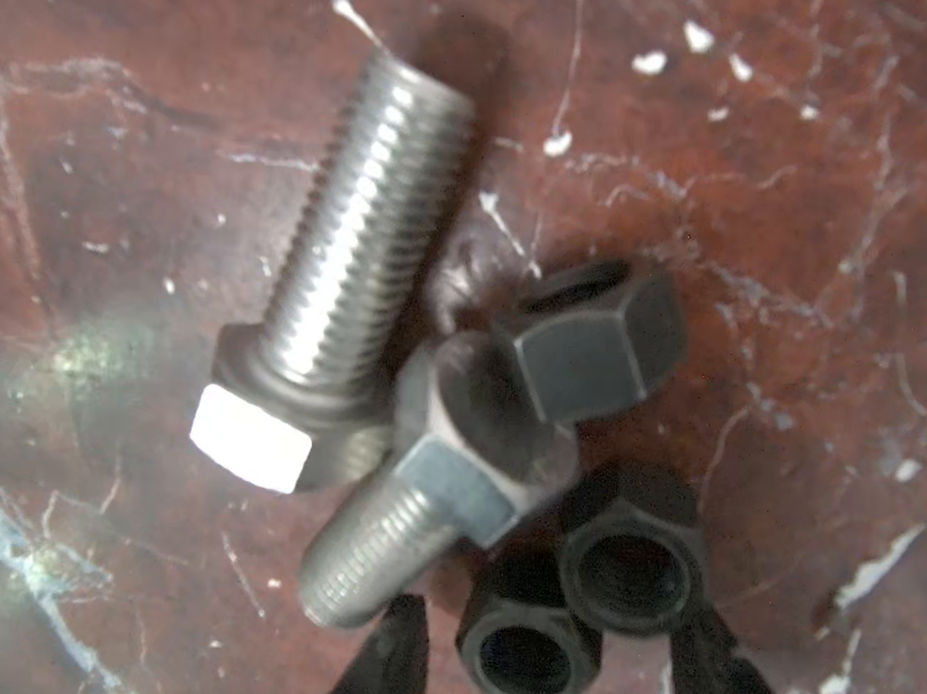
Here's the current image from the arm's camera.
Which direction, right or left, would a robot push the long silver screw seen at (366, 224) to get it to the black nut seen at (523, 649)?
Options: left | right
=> right
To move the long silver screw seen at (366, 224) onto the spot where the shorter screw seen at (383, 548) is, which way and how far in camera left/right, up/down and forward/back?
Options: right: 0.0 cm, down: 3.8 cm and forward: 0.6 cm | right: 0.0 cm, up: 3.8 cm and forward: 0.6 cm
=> right: 0.0 cm, down: 3.8 cm and forward: 0.6 cm
